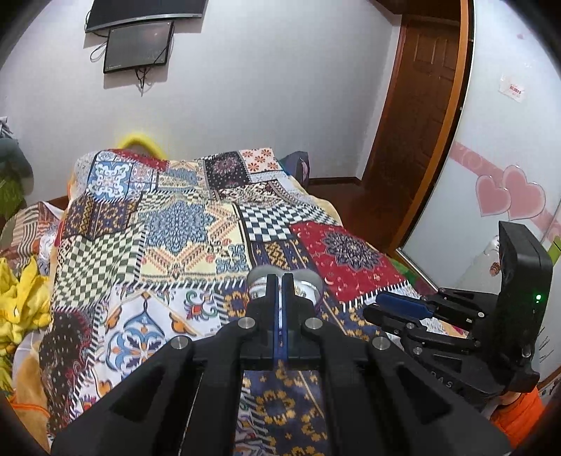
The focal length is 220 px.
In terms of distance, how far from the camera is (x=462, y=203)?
2.668 feet

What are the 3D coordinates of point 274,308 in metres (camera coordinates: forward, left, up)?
(0.097, 0.003, -0.039)

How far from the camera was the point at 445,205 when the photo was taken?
909 millimetres

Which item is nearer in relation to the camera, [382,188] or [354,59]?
[354,59]

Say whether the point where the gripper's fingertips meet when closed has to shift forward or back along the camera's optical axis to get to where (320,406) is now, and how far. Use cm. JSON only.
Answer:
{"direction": "forward", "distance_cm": 3.1}

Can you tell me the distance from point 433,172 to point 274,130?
1.115 metres

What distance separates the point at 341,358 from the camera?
0.202ft

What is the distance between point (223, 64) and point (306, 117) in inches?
30.40

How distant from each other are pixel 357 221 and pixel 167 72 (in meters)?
1.778

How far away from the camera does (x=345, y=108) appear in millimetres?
1628

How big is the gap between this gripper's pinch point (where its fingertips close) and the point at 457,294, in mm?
176

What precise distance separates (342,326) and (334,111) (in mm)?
1775

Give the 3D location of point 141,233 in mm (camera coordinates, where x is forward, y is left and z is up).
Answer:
(303, 231, -12)

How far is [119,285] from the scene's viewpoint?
21.4 cm

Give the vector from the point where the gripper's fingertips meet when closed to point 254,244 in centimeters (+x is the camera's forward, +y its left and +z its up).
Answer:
(22.7, 4.4, 0.4)

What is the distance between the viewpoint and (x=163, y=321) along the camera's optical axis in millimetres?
209

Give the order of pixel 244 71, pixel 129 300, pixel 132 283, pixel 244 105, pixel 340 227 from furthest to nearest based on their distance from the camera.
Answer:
pixel 244 105 > pixel 244 71 > pixel 340 227 > pixel 132 283 > pixel 129 300

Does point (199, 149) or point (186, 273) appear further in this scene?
point (199, 149)

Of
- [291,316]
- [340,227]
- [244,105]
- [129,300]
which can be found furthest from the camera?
[244,105]

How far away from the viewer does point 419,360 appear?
9.9 centimetres

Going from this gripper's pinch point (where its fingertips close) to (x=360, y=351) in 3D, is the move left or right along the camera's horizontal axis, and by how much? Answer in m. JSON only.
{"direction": "right", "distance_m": 0.030}

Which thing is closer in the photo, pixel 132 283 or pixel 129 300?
pixel 129 300

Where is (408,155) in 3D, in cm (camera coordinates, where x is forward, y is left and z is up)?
(159.4, -112.5, 61.8)

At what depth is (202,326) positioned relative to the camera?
0.229 metres

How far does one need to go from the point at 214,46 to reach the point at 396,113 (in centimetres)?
161.8

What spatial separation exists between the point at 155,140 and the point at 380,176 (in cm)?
195.6

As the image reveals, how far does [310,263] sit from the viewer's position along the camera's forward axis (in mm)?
338
